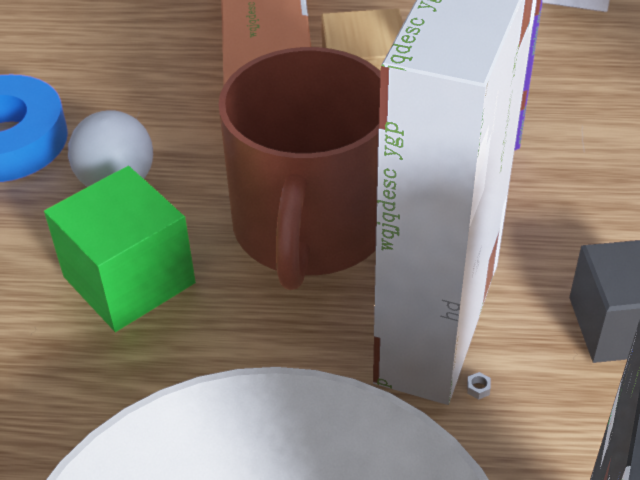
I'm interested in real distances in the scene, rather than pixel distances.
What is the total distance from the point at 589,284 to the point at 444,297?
89mm

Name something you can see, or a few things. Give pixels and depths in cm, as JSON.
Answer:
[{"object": "nut", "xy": [481, 380], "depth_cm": 46.2}, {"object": "box", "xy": [443, 183], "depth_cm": 36.5}]

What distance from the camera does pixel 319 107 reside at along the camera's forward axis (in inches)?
20.96

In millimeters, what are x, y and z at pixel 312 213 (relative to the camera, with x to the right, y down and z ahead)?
(-3, -12, 479)

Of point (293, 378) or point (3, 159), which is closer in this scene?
point (293, 378)

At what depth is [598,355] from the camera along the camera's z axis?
46.4 cm

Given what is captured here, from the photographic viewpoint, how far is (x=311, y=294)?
501 mm

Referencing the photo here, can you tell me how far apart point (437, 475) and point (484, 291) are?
11.9 centimetres

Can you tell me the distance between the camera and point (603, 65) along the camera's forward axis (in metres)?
0.618

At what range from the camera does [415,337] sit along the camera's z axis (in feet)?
1.412

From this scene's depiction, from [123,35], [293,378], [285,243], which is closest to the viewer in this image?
[293,378]

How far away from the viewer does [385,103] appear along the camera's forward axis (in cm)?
34.9

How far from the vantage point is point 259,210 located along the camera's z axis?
1.598 ft

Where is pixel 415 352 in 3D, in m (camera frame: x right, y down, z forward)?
(0.040, 0.047, 0.437)

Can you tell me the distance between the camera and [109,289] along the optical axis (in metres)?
0.467

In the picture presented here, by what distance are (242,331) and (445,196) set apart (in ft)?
0.501

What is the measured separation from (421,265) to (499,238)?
0.103 m

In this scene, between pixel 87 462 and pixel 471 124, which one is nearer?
pixel 471 124
